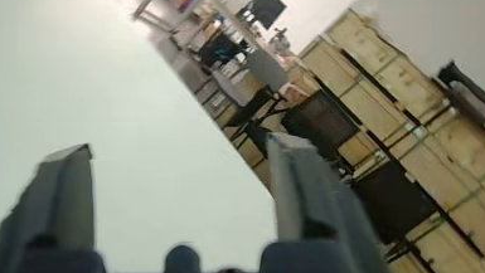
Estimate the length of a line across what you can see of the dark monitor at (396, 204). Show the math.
Actual span ≈ 45.2 cm
Edges: (374, 170), (411, 228)
Apparent span = √((411 − 374)² + (228 − 170)²) = 69 px
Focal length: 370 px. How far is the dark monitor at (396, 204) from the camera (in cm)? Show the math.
Depth = focal length × actual span / apparent span = 370 × 45.2 / 69 = 242.4 cm
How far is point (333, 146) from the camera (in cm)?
277.0
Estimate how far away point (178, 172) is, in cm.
45.9
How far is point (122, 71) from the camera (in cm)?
56.7
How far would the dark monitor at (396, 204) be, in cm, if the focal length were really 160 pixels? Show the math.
Depth = focal length × actual span / apparent span = 160 × 45.2 / 69 = 104.8 cm
